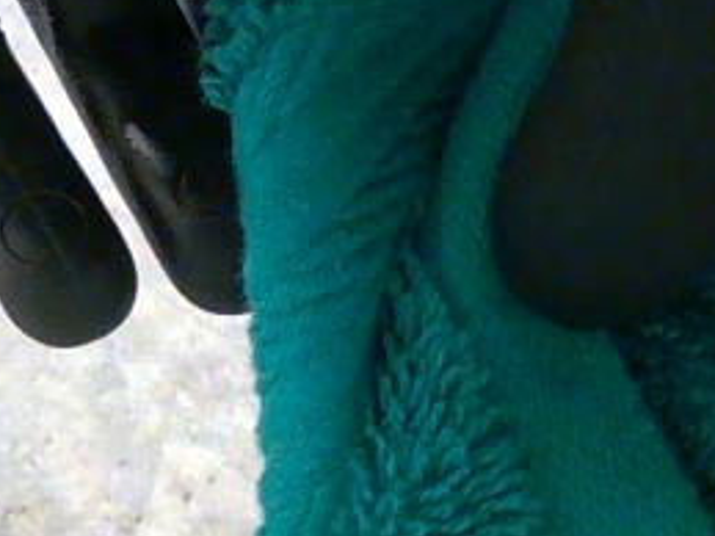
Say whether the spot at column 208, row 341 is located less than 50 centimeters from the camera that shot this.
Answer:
No
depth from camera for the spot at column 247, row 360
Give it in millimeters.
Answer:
That's 843 millimeters.
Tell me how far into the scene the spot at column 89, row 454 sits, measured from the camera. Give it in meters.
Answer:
That's 0.769 meters.
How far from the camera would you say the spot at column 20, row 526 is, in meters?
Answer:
Roughly 0.726 meters.
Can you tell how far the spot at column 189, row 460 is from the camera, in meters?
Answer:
Looks like 0.781 meters.
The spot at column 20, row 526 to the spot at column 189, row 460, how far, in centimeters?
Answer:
Around 12.5 centimeters, point to point.
